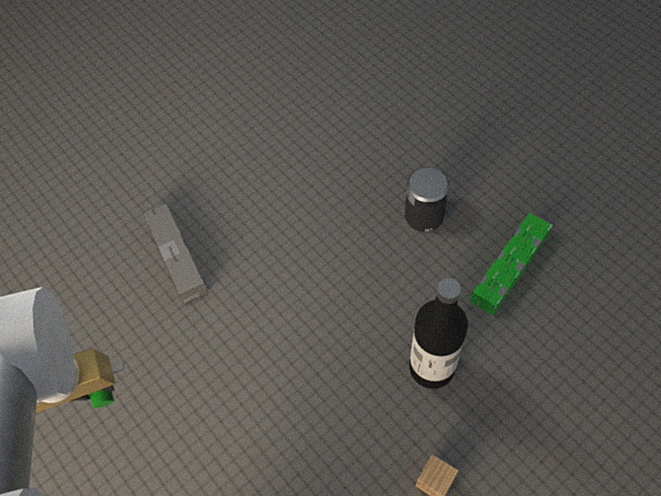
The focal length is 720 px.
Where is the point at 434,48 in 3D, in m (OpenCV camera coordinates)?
(0.225, -0.431, 1.561)

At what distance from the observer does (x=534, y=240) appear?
1.27 metres

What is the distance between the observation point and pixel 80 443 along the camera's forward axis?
1177 mm

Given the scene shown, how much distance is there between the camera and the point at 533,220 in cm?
129.6

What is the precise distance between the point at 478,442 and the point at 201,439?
17.49 inches

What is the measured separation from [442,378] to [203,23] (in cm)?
97.8

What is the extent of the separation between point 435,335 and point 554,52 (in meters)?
0.82

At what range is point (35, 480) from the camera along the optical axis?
115.2cm

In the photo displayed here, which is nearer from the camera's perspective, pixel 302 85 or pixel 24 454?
pixel 24 454

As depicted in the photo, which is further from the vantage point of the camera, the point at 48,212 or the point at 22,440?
the point at 48,212

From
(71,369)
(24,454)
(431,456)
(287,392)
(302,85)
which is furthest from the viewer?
(302,85)

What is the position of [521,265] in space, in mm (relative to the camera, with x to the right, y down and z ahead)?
(332, 30, 1253)

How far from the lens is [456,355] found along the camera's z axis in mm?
1088

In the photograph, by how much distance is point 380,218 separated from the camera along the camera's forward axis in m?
1.36

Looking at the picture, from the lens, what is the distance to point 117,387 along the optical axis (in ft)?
4.01

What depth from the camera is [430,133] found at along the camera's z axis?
1.45 m

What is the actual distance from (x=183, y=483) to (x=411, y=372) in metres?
0.41
